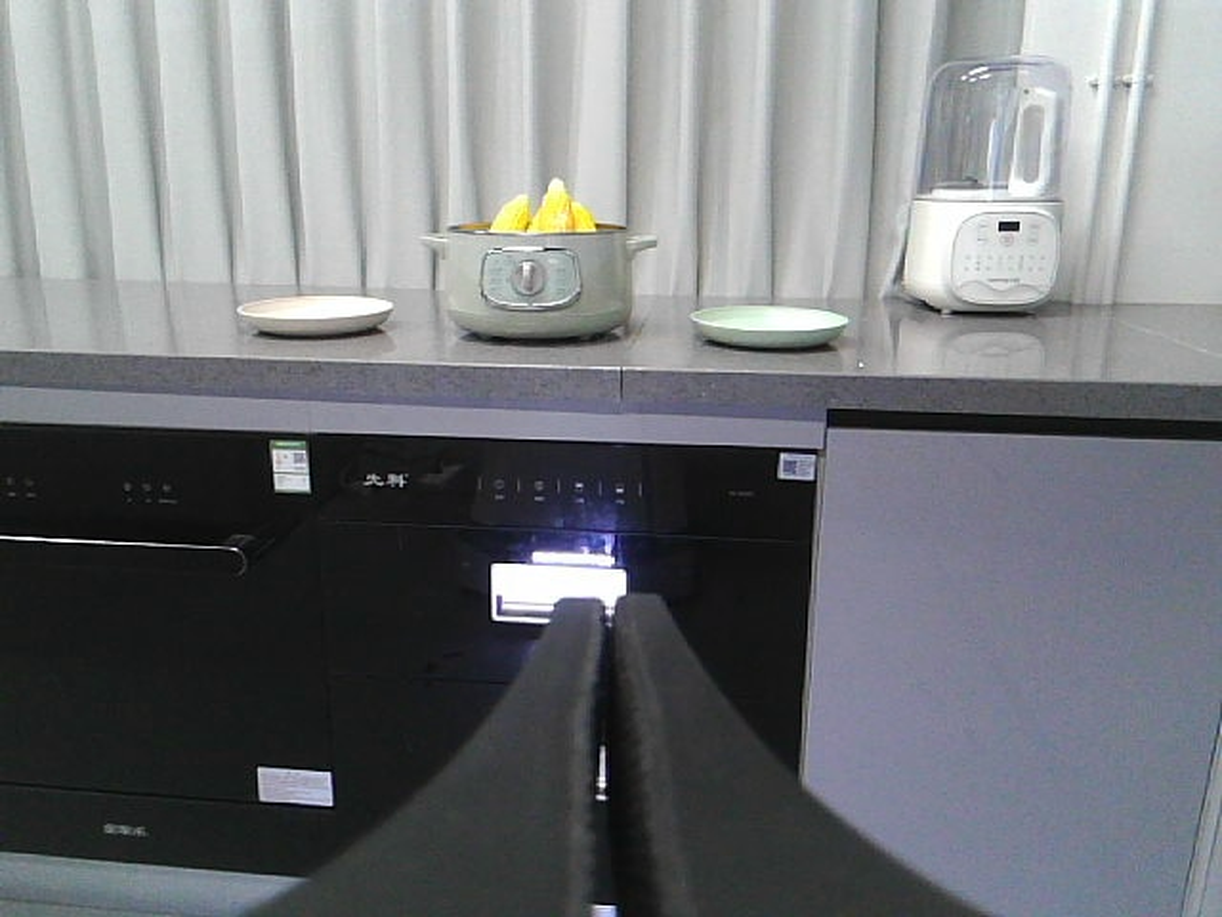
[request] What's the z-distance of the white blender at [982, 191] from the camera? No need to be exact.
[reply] It's 5 ft away.
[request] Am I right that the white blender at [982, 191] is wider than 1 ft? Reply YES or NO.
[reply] NO
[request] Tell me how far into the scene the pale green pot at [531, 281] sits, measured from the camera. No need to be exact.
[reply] 4 ft or so.
